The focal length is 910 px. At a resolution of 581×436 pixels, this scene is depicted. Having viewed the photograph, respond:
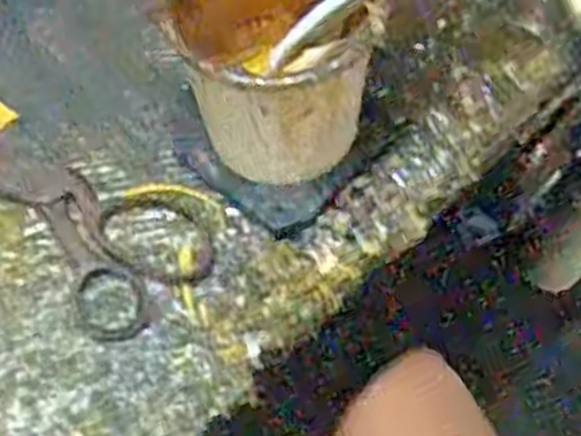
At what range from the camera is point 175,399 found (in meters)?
0.417

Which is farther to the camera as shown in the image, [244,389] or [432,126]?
[432,126]

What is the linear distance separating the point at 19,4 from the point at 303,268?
225 millimetres

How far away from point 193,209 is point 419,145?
0.396ft

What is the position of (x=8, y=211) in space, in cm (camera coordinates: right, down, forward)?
(-14.0, -0.4, 45.7)

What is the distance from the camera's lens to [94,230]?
1.475 feet

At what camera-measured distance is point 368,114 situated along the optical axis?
470mm

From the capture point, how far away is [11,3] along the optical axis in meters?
0.507

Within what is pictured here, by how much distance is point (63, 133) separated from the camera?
0.473 m

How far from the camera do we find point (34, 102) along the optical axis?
18.96 inches

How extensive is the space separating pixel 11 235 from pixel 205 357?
0.384 ft

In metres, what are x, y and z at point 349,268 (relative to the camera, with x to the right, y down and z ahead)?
(0.029, 0.025, 0.445)

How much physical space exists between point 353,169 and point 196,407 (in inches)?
5.53

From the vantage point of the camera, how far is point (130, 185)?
1.503 ft

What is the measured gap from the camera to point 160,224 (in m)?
0.449

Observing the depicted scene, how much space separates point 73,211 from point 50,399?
93 millimetres

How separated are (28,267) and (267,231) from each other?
117 millimetres

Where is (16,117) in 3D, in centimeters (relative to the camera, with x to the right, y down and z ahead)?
(-14.4, -5.3, 47.9)

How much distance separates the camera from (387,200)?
1.504 ft

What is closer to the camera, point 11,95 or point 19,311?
point 19,311

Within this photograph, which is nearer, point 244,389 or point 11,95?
point 244,389
